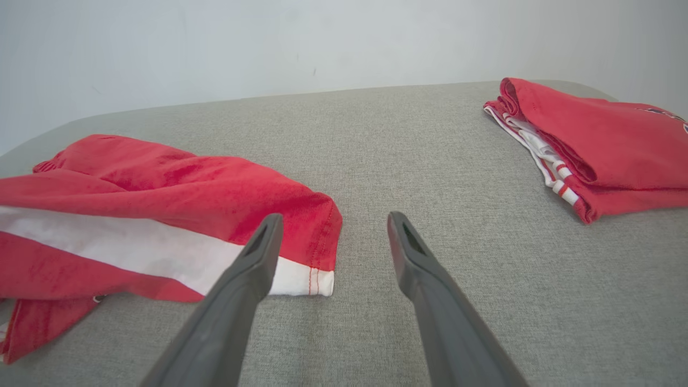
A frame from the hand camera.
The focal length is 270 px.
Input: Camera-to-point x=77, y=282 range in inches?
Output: Its depth is about 6.4 inches.
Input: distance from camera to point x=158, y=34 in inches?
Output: Around 22.3 inches.
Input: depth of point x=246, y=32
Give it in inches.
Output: 21.9 inches.
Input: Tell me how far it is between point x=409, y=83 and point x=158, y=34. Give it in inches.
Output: Estimated: 22.7 inches.
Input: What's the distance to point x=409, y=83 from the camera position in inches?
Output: I'd estimate 23.4 inches.
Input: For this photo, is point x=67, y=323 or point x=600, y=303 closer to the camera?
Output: That would be point x=600, y=303.
